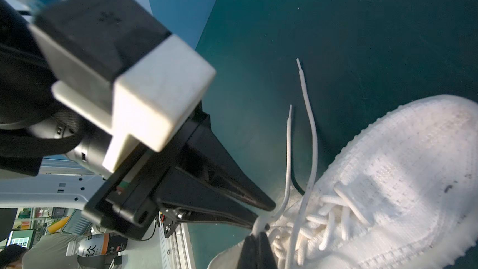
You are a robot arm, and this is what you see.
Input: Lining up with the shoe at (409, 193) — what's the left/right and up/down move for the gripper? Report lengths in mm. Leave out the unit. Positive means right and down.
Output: [+104, -2]
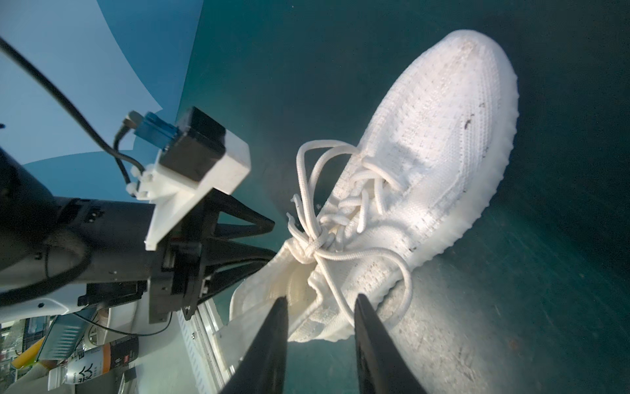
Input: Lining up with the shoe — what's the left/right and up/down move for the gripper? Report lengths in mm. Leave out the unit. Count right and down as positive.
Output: [+63, -26]
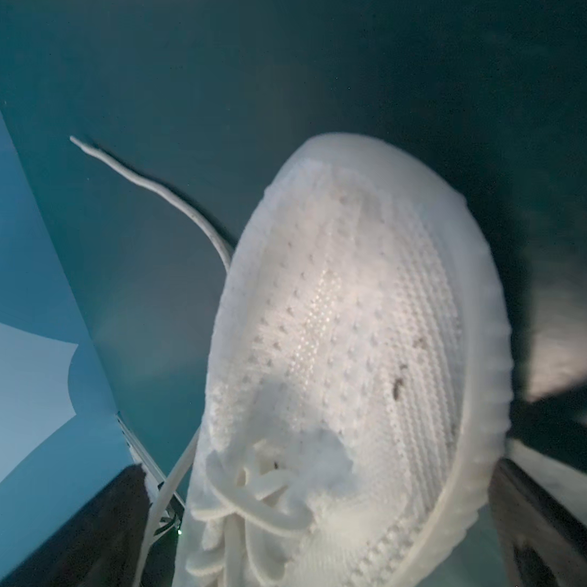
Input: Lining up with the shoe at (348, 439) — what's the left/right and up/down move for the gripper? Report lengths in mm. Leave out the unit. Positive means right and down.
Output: [+11, -11]
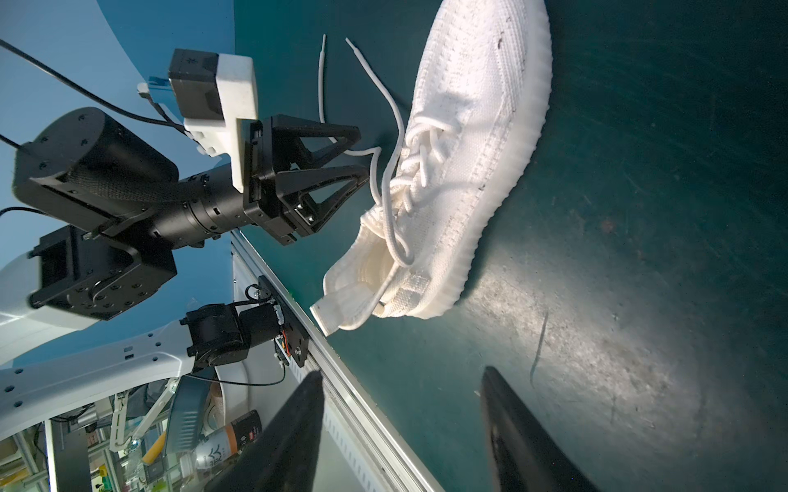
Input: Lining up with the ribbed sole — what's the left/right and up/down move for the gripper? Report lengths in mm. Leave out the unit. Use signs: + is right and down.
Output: [+81, -74]
